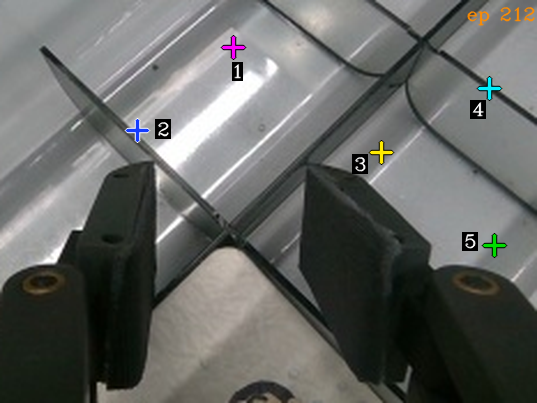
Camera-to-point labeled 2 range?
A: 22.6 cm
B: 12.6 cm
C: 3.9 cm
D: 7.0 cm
B
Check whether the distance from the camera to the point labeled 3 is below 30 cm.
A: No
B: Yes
B
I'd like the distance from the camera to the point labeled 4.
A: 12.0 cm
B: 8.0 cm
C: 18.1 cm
A
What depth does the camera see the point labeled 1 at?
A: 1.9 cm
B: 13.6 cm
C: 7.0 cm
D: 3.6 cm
B
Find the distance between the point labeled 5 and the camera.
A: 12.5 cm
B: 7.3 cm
A
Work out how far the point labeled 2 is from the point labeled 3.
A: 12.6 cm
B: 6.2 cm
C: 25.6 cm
B
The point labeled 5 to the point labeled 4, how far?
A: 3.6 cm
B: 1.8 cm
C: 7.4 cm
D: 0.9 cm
A
